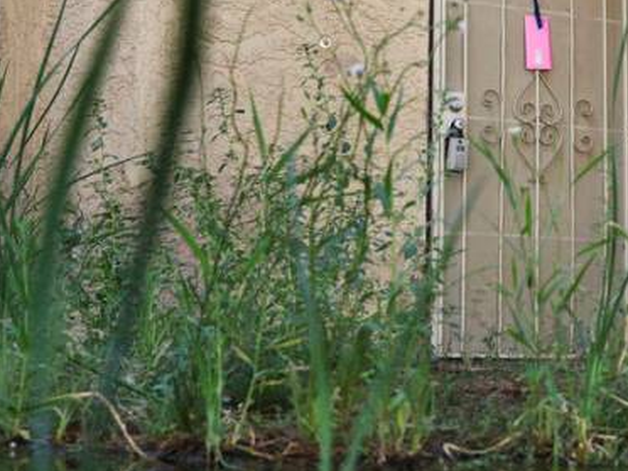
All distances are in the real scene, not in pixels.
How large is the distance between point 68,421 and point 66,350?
161 millimetres

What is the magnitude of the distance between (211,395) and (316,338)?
2.32 feet

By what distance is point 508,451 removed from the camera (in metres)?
1.81

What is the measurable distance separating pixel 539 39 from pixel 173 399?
3.75 meters

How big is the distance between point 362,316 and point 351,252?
0.19 meters

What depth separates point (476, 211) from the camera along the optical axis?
514 centimetres

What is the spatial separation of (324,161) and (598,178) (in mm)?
3798

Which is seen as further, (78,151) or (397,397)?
(397,397)

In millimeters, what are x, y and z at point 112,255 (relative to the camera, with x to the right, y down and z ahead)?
(-386, 39, 2501)

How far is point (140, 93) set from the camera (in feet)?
15.0

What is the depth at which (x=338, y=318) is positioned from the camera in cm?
179

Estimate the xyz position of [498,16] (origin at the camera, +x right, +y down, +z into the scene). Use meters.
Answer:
(0.79, -0.93, 5.36)

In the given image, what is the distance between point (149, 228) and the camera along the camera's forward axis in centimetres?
45

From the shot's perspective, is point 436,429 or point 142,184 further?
point 436,429

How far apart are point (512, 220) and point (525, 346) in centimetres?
328

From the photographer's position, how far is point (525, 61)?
211 inches

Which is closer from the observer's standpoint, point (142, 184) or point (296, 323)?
point (142, 184)

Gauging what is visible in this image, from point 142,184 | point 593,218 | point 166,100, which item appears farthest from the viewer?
point 593,218

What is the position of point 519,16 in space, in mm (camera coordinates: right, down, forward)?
(879, -941, 5399)

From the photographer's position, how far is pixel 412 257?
6.27 feet

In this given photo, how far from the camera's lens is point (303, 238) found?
216 cm

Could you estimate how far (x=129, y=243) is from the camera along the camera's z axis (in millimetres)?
2277

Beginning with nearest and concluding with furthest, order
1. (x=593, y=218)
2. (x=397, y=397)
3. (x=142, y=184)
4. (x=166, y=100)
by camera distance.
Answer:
1. (x=166, y=100)
2. (x=142, y=184)
3. (x=397, y=397)
4. (x=593, y=218)
